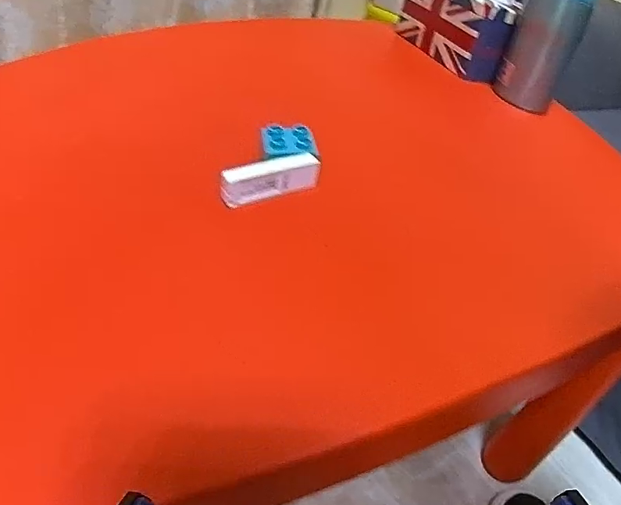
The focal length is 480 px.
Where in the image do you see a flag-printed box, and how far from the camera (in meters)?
[450, 30], 0.492 meters

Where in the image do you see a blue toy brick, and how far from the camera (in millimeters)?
(290, 141), 294 millimeters

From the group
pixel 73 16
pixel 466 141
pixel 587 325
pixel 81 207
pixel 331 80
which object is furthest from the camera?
pixel 73 16

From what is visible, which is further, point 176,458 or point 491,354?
point 491,354

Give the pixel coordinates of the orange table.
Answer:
(75, 324)

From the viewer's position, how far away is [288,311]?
0.22 meters

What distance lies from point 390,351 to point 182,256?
4.39 inches

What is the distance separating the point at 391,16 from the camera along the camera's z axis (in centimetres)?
145.1

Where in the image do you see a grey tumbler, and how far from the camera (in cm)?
[544, 46], 41.6 cm

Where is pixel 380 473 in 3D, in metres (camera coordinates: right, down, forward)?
(0.098, 0.314, 0.631)

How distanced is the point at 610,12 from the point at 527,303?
29.02 inches

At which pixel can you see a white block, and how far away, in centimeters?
(270, 183), 27.3 centimeters

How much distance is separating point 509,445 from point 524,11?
22.14 inches

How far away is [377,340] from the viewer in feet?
0.69

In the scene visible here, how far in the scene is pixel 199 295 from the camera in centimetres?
21.9

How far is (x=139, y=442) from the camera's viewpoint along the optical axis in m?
0.16

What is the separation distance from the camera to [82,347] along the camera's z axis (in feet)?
0.62

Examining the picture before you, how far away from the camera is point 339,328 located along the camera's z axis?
213mm

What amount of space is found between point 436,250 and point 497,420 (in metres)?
0.58

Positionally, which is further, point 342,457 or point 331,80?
point 331,80

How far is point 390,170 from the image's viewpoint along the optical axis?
0.32m

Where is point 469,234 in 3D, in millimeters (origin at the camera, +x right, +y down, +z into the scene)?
(95, -13, 279)
